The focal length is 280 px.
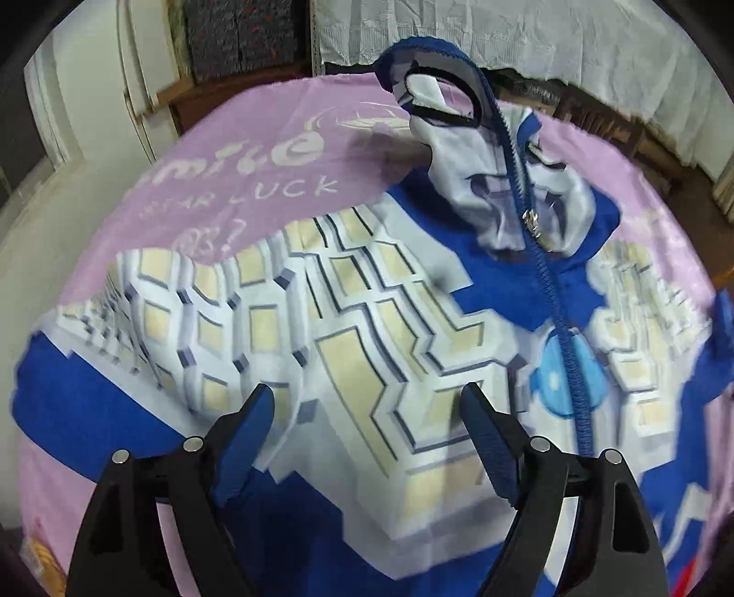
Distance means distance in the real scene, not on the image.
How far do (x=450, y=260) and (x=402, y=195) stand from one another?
0.178ft

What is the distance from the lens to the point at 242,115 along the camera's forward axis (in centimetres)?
30.1

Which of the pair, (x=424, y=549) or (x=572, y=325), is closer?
(x=424, y=549)

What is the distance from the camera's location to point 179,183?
0.689ft

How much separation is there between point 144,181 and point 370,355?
31.0cm

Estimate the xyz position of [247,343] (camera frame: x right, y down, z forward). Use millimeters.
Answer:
(-55, 15, 121)

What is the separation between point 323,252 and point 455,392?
9.8 cm

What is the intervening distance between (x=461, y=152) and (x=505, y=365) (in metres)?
0.12

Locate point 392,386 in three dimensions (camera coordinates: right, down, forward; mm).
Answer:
(10, 32, 117)

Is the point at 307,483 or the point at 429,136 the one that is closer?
the point at 307,483

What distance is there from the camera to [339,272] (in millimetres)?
144

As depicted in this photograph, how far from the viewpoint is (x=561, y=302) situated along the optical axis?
140 mm

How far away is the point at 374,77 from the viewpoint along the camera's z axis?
0.37 m

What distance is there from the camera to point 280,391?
0.11 meters

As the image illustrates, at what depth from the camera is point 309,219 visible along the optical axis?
0.534 feet

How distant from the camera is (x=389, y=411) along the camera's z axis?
0.366ft

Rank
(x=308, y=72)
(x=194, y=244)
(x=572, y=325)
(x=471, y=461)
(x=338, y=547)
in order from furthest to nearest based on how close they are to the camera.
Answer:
(x=308, y=72)
(x=194, y=244)
(x=572, y=325)
(x=471, y=461)
(x=338, y=547)

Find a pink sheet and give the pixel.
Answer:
(256, 137)

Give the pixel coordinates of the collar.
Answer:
(430, 87)

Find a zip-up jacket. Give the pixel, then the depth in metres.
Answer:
(348, 317), 0.133 metres
